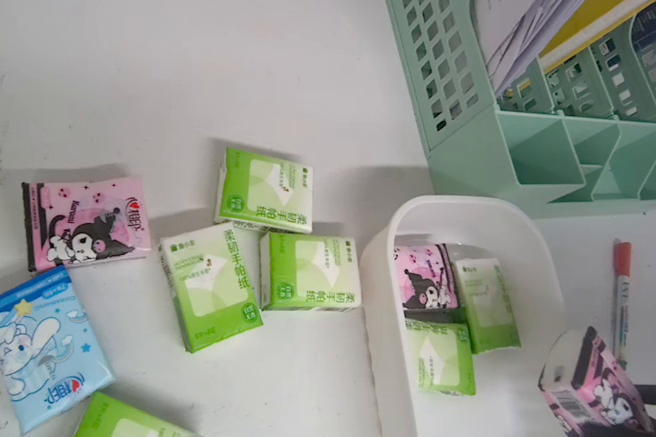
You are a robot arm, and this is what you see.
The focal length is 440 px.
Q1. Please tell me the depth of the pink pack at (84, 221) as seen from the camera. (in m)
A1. 0.283 m.

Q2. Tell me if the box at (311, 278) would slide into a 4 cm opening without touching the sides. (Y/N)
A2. N.

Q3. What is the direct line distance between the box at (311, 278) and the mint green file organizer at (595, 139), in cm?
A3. 33.5 cm.

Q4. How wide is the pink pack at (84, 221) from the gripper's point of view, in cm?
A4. 4.9 cm.

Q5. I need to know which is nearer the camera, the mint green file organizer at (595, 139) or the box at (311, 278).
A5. The box.

